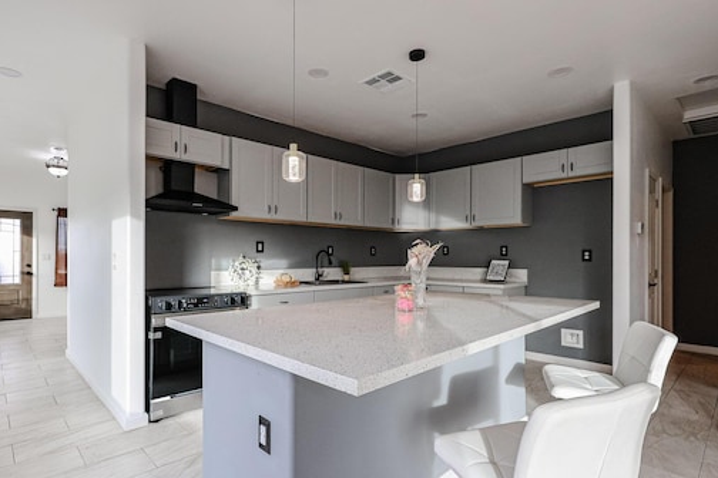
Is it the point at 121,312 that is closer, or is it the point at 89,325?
the point at 121,312

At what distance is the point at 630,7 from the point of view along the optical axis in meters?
2.53

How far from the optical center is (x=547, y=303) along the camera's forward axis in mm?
2368

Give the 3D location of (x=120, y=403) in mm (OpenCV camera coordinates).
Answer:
(-1643, 1133, 2780)

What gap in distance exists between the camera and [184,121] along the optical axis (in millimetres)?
3362

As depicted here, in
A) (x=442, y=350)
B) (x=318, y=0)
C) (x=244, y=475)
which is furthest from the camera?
(x=318, y=0)

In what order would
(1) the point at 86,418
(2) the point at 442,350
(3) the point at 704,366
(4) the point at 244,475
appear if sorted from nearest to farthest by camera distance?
1. (2) the point at 442,350
2. (4) the point at 244,475
3. (1) the point at 86,418
4. (3) the point at 704,366

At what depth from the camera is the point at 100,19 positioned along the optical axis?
8.23 feet

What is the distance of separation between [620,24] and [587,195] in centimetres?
199

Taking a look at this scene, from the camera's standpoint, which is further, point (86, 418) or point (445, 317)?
point (86, 418)

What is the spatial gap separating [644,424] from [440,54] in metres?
2.60

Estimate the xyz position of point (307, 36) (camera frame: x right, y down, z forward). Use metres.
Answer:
(-0.34, -1.30, 2.76)

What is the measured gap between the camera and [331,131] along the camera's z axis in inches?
189

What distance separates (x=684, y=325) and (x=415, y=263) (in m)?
4.65

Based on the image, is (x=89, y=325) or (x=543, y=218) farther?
(x=543, y=218)

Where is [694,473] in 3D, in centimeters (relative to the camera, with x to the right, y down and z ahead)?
(174, 123, 223)

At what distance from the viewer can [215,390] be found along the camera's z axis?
1.76 m

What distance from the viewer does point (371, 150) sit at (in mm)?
5601

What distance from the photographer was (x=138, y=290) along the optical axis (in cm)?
272

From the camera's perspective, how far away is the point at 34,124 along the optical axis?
14.9 feet

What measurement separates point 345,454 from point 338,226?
3.56m

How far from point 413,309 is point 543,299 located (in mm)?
918

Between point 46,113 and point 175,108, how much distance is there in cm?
193
